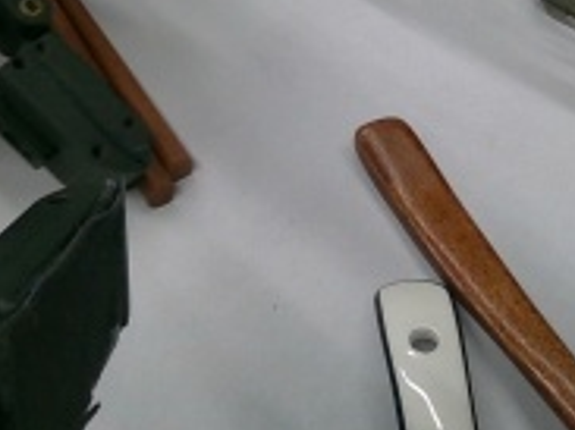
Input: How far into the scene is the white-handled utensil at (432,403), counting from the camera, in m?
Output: about 0.131 m
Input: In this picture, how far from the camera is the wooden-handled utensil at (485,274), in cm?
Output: about 15.3 cm
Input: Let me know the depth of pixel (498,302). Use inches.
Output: about 5.8 in
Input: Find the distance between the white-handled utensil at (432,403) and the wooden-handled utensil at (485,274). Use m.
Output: about 0.036 m
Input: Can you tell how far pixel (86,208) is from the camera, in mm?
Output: about 83 mm
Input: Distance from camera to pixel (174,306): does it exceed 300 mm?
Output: no
